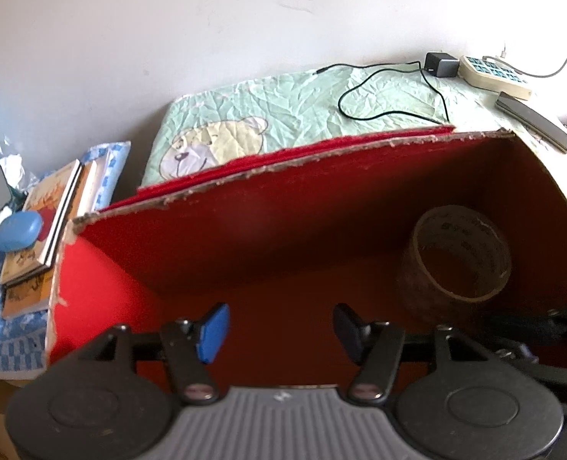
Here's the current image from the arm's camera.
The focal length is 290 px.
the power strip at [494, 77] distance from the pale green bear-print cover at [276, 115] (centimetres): 43.3
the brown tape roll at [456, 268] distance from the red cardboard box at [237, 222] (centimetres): 19.3
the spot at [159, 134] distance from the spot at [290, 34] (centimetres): 28.1
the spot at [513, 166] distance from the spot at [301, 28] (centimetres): 42.0
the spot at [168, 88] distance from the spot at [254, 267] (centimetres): 42.8
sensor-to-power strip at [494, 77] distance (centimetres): 37.2
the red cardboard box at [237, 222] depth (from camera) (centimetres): 16.6
